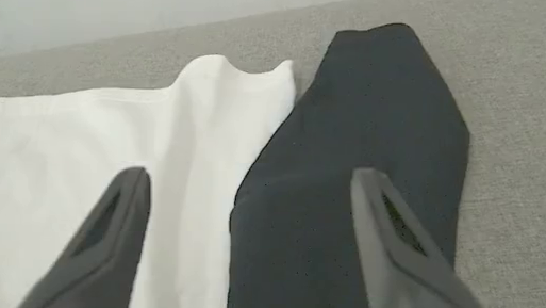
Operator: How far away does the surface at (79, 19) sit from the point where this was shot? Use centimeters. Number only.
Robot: 63.6
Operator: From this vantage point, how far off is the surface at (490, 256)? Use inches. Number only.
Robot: 9.5
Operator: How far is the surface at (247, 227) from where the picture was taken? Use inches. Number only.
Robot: 10.1
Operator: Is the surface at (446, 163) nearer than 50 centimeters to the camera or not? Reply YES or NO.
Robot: YES
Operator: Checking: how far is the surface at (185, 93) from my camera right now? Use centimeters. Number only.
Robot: 34.3
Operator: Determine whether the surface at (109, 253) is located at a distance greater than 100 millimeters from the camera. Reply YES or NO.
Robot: NO
